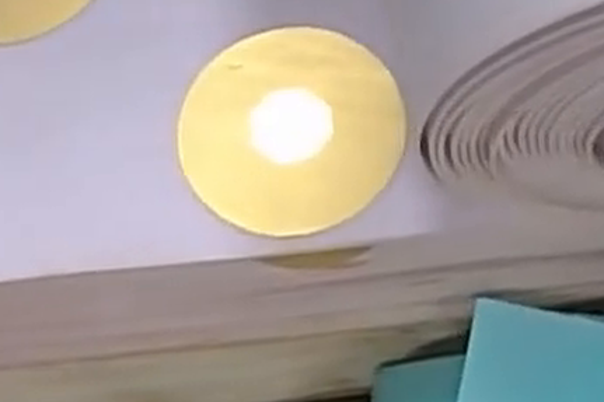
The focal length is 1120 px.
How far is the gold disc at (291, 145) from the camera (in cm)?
30.4
